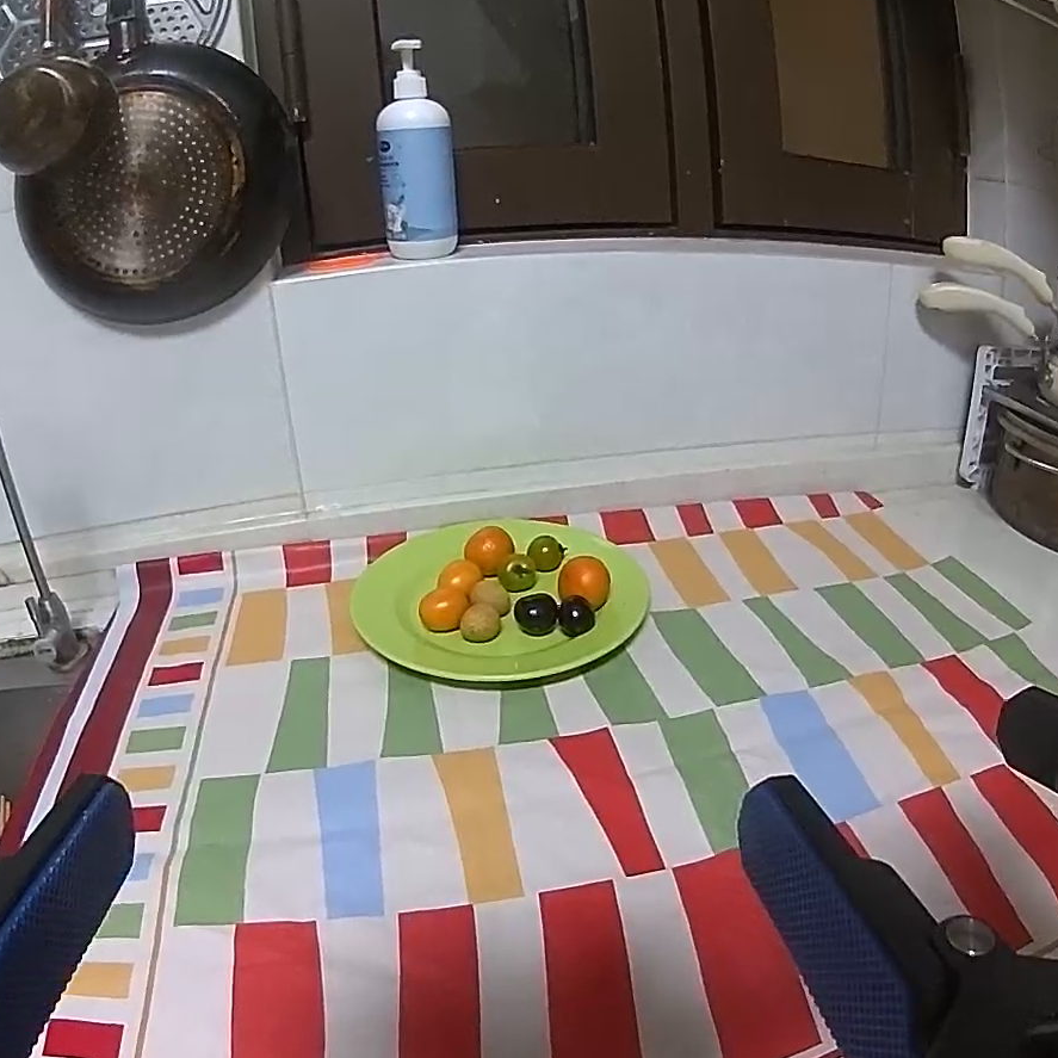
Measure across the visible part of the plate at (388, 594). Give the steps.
Actual size ≈ 21.9 cm
Edge pixels: (351, 602), (649, 602)
Apparent size = 649 - 351 = 298 px
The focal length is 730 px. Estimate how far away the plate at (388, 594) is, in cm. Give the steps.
Distance from the camera = focal length · actual size / apparent size = 730 · 21.9 / 298 = 53.6 cm
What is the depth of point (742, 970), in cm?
27.1
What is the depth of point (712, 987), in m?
0.267
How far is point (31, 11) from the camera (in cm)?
38.4
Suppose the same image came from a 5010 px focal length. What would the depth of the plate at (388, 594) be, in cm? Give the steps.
Distance from the camera = focal length · actual size / apparent size = 5010 · 21.9 / 298 = 368.2 cm
